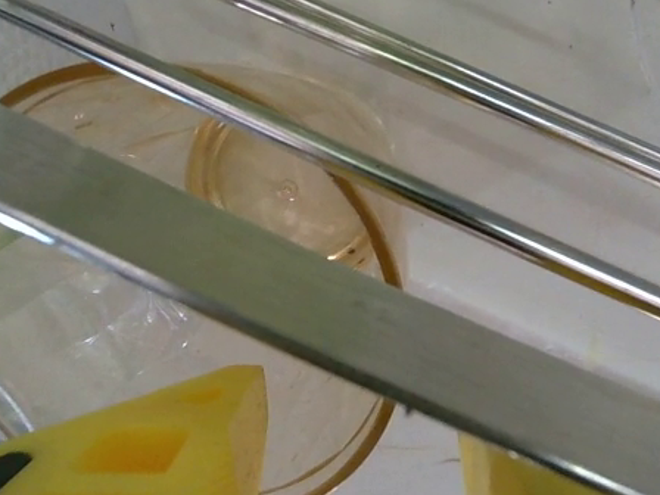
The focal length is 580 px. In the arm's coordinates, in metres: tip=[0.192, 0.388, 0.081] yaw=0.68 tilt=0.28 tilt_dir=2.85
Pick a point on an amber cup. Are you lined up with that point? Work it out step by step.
Amber cup: pixel (262, 205)
Spot straight below the gripper: (363, 395)
Error right in the image ≈ -0.038 m
Error up in the image ≈ 0.013 m
Image right, in the arm's axes = (cos(yaw), sin(yaw)) = (cos(0.68), sin(0.68)) = (0.778, 0.629)
Image up, in the arm's axes = (-sin(yaw), cos(yaw)) = (-0.629, 0.778)
Move = error right × image right + error up × image up = -0.038 × (0.778, 0.629) + 0.013 × (-0.629, 0.778) = (-0.038, -0.014) m
Target = tip + move = (0.192, 0.388) + (-0.038, -0.014) = (0.154, 0.374) m
Length of the move = √((-0.038)² + (-0.014)²) = 0.040 m
Lined up (within 0.02 m)? 0.040 ≥ 0.02, so no
